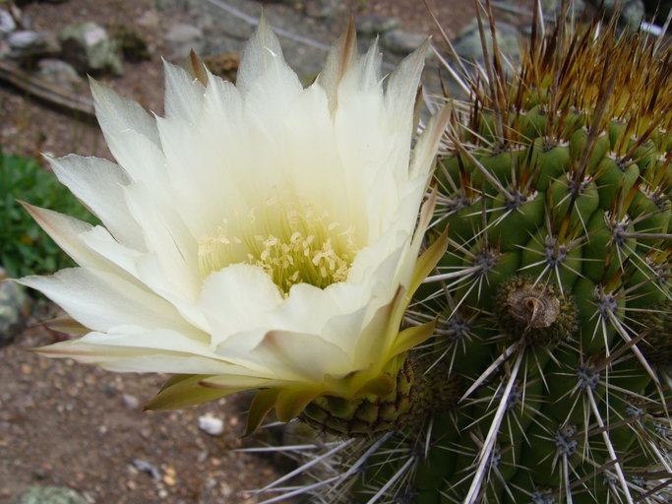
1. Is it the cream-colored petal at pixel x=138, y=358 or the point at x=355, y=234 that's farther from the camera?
I think the point at x=355, y=234.
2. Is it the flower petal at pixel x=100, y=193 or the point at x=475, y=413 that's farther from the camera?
I think the point at x=475, y=413.
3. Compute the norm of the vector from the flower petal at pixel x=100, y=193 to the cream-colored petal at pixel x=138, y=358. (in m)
Looks like 0.064 m.
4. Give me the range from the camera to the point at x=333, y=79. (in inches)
About 13.3 in.
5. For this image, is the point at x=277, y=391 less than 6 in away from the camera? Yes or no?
no
